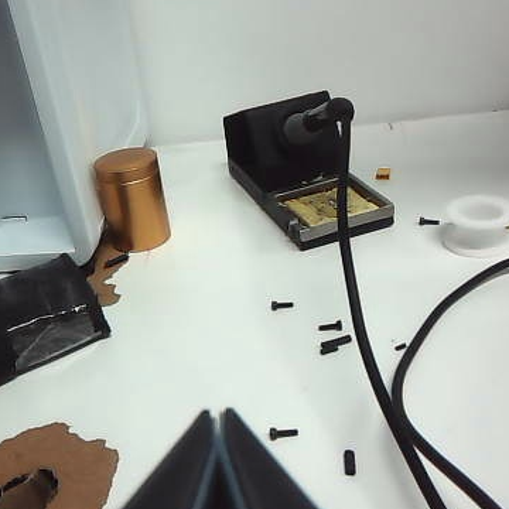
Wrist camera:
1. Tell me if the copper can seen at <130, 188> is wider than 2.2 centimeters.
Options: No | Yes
Yes
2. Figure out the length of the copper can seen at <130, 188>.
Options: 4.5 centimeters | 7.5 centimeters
7.5 centimeters
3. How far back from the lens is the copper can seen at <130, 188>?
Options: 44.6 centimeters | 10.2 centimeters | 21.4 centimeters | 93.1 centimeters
44.6 centimeters
